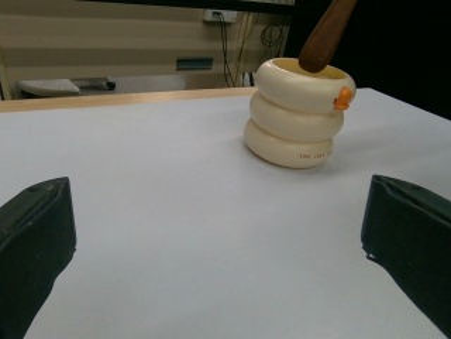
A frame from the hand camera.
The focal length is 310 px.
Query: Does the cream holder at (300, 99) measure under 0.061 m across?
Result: No
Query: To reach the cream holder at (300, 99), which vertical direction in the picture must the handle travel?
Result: Down
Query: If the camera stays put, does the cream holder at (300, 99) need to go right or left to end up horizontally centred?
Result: Left
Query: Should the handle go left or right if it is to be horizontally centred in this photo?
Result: Left
